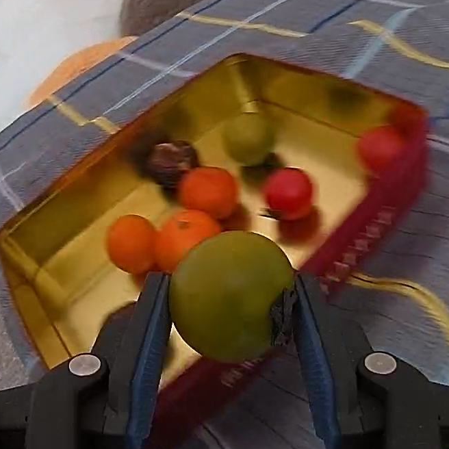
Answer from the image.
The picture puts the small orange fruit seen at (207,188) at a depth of 25.2 centimeters.
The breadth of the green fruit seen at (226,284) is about 2.8 centimeters.
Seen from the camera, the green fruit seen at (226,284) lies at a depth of 10.3 centimeters.
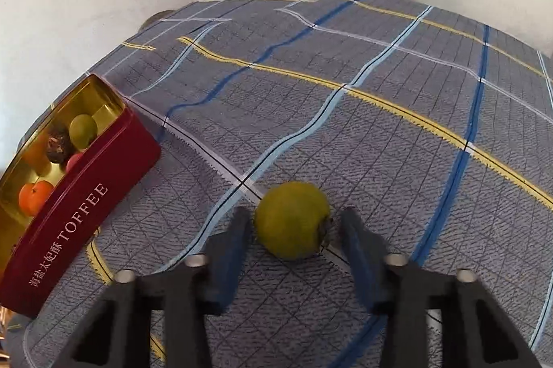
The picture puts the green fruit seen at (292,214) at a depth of 10.1 centimeters.
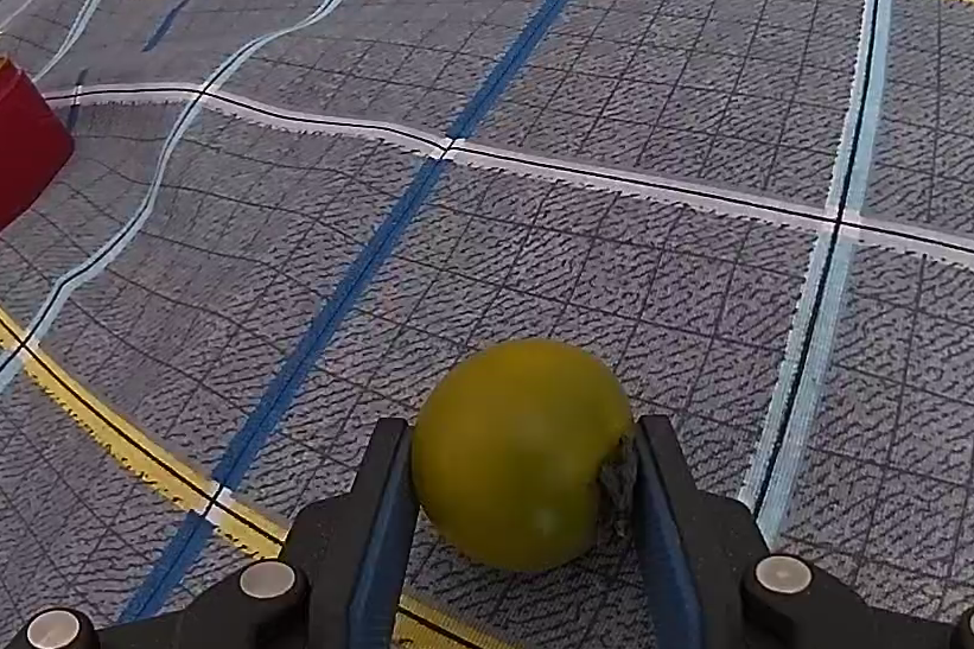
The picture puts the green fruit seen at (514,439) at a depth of 10.1 centimeters.
